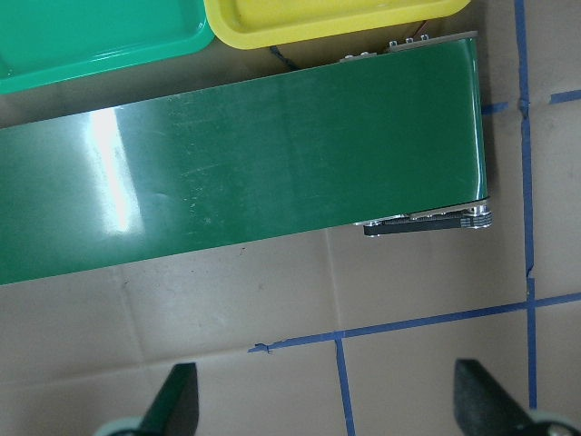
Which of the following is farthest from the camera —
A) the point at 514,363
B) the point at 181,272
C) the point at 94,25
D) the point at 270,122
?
the point at 514,363

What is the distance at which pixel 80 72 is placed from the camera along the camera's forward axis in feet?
1.375

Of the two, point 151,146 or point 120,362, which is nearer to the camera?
point 151,146

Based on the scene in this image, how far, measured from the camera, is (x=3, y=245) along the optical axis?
412 mm

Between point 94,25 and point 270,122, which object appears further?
point 94,25

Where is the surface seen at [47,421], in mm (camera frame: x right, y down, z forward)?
(-327, 271, 547)

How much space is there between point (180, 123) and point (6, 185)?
178 mm

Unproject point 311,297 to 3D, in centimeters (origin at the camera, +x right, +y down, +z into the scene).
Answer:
(1.9, 10.0, 51.0)

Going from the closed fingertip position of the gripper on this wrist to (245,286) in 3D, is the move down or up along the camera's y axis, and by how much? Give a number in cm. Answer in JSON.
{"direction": "down", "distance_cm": 2.6}

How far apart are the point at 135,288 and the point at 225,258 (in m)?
0.115

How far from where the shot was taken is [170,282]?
1.648 feet

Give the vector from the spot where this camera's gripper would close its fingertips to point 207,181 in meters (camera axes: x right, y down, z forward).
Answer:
(-0.095, -0.092, 0.241)

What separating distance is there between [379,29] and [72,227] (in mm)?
370

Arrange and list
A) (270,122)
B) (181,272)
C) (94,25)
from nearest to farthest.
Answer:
(270,122) → (94,25) → (181,272)

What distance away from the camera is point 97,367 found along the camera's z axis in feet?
1.734

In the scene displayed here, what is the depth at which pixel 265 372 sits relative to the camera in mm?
534

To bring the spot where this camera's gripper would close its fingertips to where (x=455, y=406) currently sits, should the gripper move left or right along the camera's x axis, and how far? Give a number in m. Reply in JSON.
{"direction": "right", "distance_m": 0.045}

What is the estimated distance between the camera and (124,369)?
0.530 meters

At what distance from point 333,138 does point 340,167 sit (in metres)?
0.028

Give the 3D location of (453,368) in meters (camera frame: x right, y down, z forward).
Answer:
(0.201, 0.196, 0.535)

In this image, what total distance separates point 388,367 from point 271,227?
26.1cm

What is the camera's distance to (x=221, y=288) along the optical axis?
0.505m

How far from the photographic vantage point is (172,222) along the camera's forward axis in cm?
40.9

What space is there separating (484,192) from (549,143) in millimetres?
130

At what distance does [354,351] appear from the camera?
0.528m

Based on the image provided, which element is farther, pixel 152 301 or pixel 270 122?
pixel 152 301

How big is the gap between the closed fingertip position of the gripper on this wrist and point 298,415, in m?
0.440
